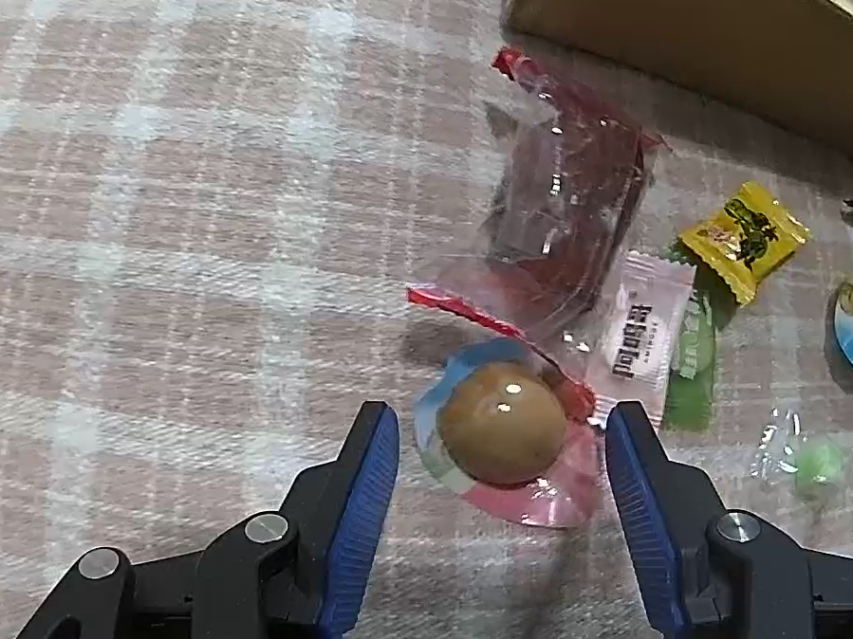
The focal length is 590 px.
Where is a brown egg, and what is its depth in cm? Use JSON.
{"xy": [500, 421], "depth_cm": 12.2}
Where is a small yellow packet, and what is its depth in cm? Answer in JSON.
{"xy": [752, 232], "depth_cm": 16.4}
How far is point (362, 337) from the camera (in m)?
0.132
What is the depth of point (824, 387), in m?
0.170
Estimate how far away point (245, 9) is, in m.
0.145
